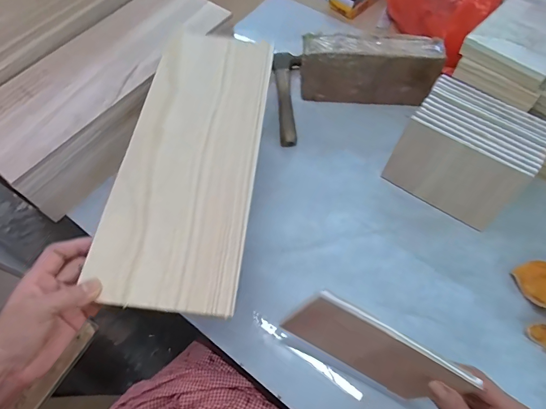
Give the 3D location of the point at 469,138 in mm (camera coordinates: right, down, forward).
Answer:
(241, -81, 437)

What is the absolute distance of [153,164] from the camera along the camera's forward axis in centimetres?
42.0

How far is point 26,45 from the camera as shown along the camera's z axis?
511mm

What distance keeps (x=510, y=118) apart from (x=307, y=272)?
32.9cm

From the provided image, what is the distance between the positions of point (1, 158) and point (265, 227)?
33.9 cm

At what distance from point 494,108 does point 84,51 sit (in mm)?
585

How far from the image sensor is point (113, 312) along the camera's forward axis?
1.110 meters

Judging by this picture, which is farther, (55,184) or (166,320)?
(166,320)

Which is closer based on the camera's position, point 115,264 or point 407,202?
point 115,264

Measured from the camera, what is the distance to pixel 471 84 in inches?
19.01

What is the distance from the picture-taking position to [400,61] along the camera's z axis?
52.3 cm

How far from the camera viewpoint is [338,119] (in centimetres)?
58.5

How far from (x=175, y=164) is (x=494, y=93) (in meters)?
0.425

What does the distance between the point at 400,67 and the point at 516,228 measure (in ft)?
0.917

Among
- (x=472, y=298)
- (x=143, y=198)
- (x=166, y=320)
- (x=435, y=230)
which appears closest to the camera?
(x=143, y=198)

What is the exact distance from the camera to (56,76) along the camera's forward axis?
505 mm

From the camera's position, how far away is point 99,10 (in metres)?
0.567

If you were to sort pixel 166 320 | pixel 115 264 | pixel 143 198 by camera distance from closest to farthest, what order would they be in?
pixel 115 264 < pixel 143 198 < pixel 166 320

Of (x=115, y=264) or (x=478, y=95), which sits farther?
(x=478, y=95)

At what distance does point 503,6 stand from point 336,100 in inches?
9.90

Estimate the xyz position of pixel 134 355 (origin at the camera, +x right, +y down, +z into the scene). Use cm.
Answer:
(-43.2, 47.4, 111.4)

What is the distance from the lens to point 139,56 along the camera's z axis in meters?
0.522

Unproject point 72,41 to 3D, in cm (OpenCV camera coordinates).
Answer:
(-30.5, -24.8, 54.3)
